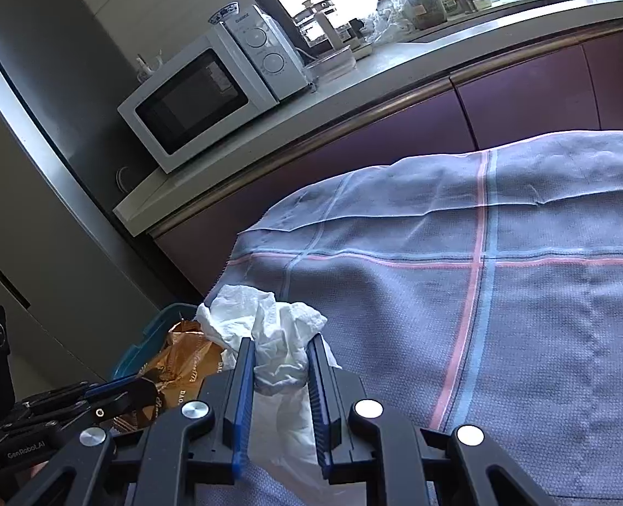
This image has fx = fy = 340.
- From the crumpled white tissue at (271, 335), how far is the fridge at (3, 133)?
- About 31.4 in
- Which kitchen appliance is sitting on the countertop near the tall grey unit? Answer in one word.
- Microwave
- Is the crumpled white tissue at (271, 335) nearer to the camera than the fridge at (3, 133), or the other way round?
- The crumpled white tissue
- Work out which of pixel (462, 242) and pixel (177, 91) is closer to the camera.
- Pixel (462, 242)
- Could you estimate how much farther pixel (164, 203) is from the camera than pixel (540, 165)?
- About 16.9 in
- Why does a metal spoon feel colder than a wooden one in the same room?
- Metal conducts heat away from your hand faster than wood does.
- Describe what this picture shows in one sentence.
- A black gripper holds a crumpled white piece of paper or tissue over a bluish-purple cloth with pink and light blue stripes, with a kitchen counter and purple cabinets in the background.
